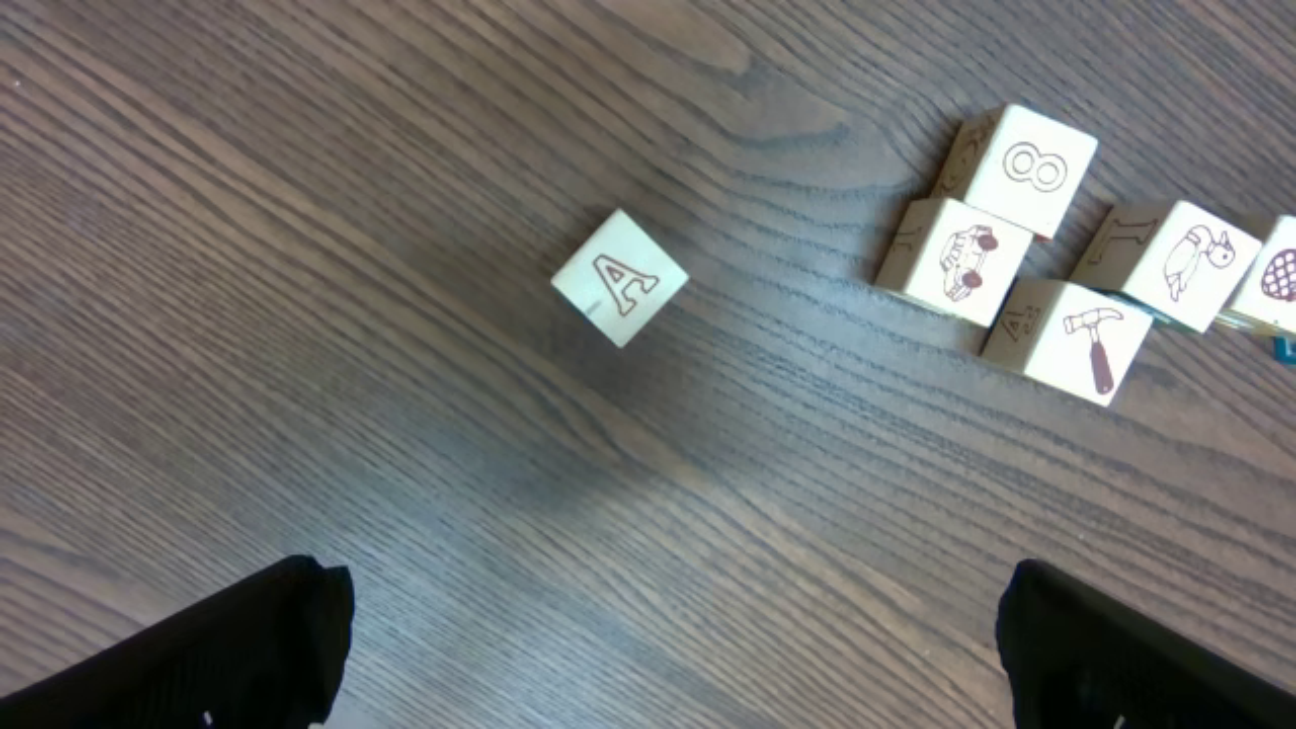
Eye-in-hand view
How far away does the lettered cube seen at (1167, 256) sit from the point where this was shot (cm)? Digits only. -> 19.3
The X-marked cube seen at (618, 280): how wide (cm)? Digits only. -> 2.9
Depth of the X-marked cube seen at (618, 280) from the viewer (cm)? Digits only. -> 19.3
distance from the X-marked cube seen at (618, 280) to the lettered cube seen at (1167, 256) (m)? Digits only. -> 0.163
